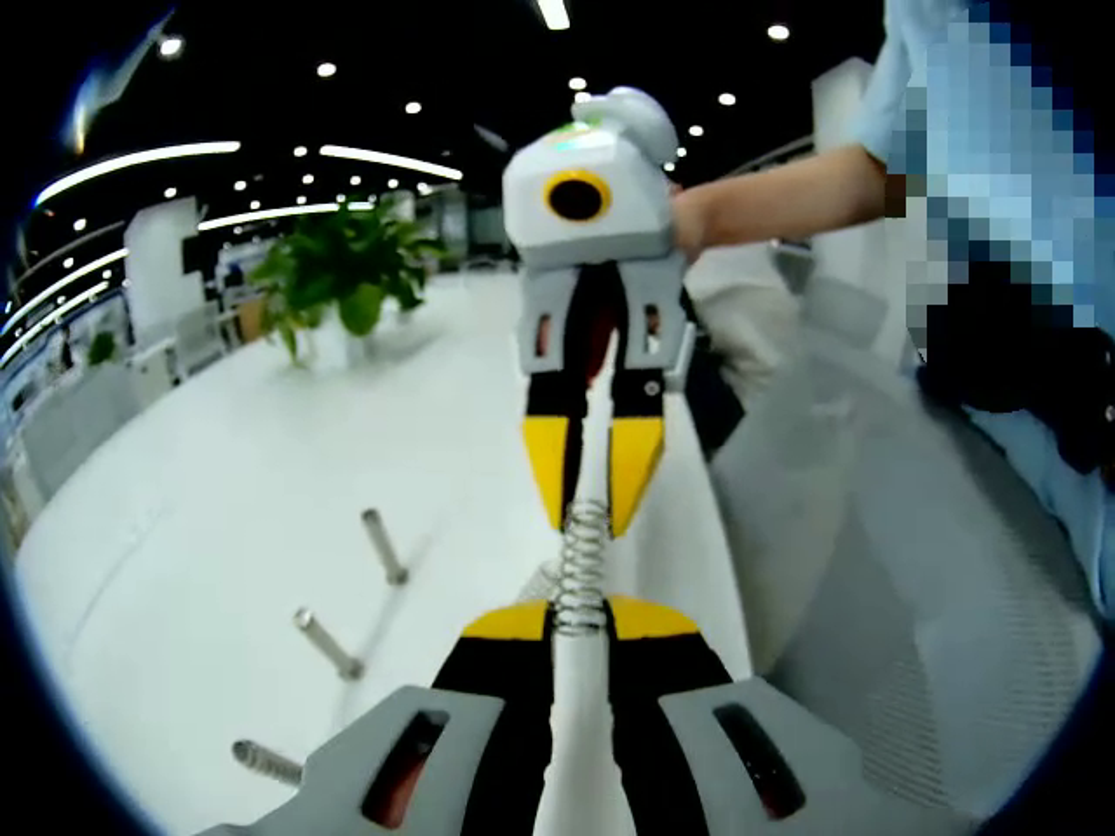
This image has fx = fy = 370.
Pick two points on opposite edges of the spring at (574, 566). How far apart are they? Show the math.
Real span ≈ 1.5 cm
Edge pixels: (559, 566), (603, 568)
Span in pixels = √((603 - 559)² + (568 - 566)²) = 44 px
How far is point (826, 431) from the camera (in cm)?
21.7
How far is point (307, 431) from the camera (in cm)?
37.3
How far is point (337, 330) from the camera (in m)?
0.517
